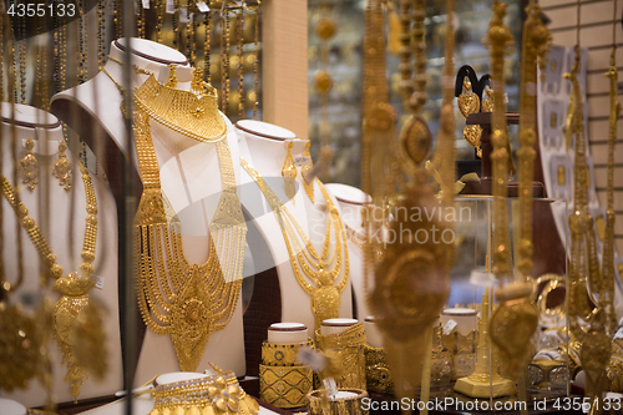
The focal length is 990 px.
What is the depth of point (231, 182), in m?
1.204
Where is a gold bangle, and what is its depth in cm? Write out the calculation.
Position in the image: (345, 355)
Opposite edges: (342, 332), (354, 386)
Apparent size = sqrt((354 - 342)^2 + (386 - 332)^2) = 55 px
Physical size: about 6.7 cm
Distance = focal length * physical size / apparent size = 990 * 6.7 / 55 = 120.6 cm
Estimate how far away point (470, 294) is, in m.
1.099
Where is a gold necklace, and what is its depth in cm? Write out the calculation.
Position in the image: (161, 231)
Opposite edges: (176, 91), (193, 370)
Apparent size = sqrt((193 - 176)^2 + (370 - 91)^2) = 280 px
Physical size: about 32.4 cm
Distance = focal length * physical size / apparent size = 990 * 32.4 / 280 = 114.6 cm
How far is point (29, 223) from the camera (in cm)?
95.7
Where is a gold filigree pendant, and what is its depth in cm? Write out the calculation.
Position in the image: (191, 322)
Opposite edges: (187, 370), (196, 264)
Apparent size = sqrt((196 - 187)^2 + (370 - 264)^2) = 106 px
Physical size: about 12.3 cm
Distance = focal length * physical size / apparent size = 990 * 12.3 / 106 = 114.9 cm
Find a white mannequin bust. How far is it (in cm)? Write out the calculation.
Position in the image: (177, 186)
Opposite edges: (132, 39), (214, 363)
Apparent size = sqrt((214 - 132)^2 + (363 - 39)^2) = 334 px
Physical size: about 39.3 cm
Distance = focal length * physical size / apparent size = 990 * 39.3 / 334 = 116.5 cm
